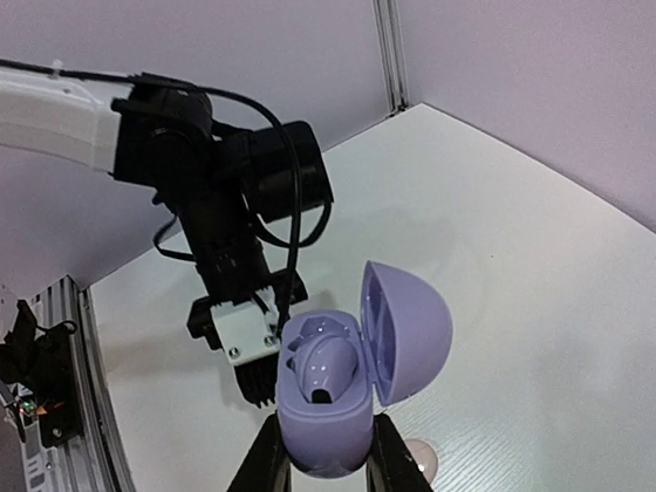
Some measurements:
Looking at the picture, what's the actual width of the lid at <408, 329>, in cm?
2.1 cm

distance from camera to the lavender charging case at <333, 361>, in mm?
79 mm

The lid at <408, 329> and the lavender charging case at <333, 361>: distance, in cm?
1.8 cm

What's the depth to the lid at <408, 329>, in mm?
83 mm

